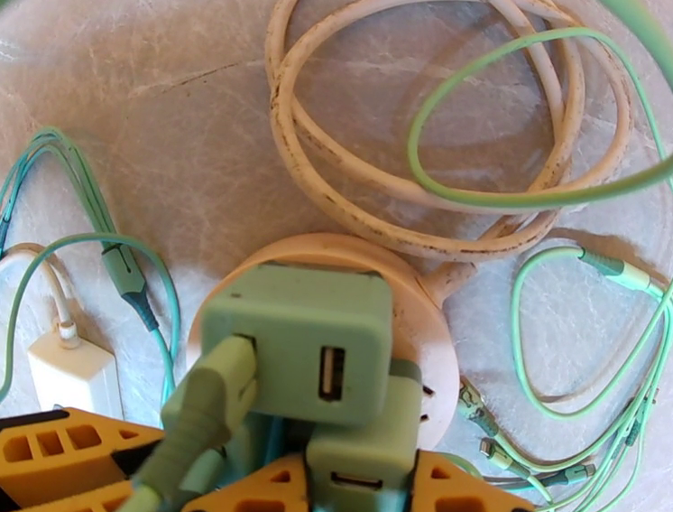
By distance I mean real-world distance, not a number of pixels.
The Euclidean distance from the spot at (206, 324) to the spot at (493, 51) measures one hundred thirty-one millimetres.
In camera coordinates, the spot at (206, 324) has a depth of seventy-three millimetres.
The spot at (49, 210) sits one hundred fifty-two millimetres from the camera.
Of the spot at (452, 450) and the spot at (394, 237), the more remote from the camera is the spot at (452, 450).
